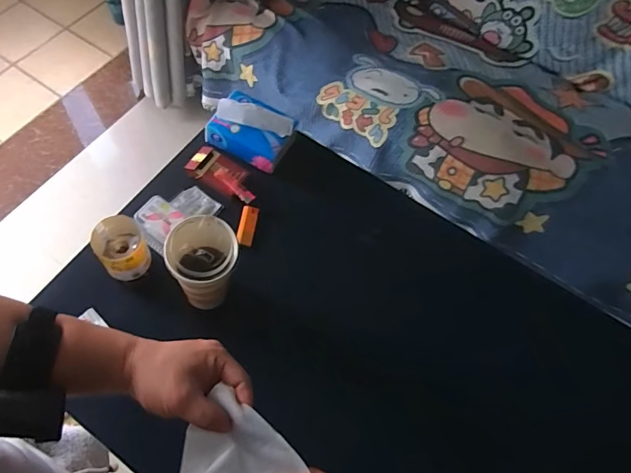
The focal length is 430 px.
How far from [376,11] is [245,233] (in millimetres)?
1150

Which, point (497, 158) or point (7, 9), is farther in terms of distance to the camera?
point (7, 9)

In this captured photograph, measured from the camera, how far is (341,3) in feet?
4.768

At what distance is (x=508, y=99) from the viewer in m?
1.397

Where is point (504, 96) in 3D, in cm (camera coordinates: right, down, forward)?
(55.5, -42.3, 138.8)

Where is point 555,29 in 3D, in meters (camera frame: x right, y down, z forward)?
(0.712, -0.630, 1.417)

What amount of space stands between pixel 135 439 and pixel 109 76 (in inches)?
62.63

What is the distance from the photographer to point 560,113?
140.1 centimetres

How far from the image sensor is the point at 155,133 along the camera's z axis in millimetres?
1610

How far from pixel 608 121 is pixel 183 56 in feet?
4.430

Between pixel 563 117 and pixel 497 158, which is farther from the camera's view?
pixel 563 117

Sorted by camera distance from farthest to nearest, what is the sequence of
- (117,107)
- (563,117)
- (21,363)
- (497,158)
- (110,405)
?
(117,107), (563,117), (497,158), (110,405), (21,363)

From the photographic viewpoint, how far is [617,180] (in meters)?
1.289

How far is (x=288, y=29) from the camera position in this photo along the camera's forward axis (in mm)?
1354

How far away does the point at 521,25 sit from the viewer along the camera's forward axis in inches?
56.67

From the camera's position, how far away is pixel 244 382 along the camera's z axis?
0.376 meters

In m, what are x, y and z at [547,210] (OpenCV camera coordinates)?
(0.604, -0.071, 1.254)

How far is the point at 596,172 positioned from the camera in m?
1.299

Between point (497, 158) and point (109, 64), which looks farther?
point (109, 64)

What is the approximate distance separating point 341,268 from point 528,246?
2.864 feet

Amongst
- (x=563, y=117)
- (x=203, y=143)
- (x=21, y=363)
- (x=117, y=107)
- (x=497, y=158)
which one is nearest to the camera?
(x=21, y=363)

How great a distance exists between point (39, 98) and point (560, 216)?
1.818 m

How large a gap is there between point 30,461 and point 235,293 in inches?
12.91
